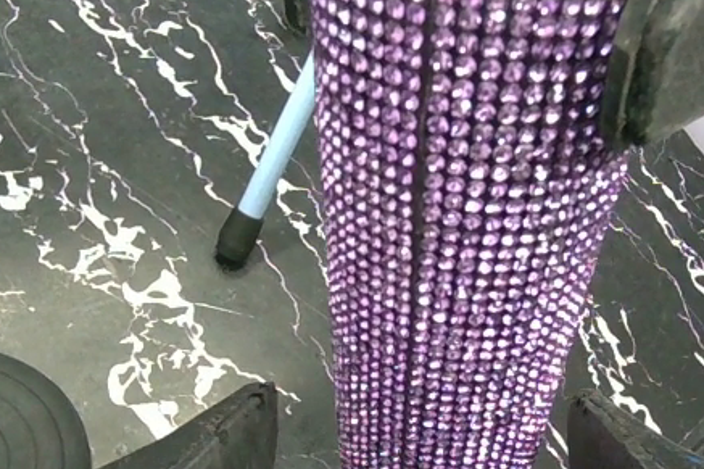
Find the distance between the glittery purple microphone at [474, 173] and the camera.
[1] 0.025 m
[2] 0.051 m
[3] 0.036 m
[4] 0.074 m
4
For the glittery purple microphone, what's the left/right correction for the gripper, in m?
right 0.007 m
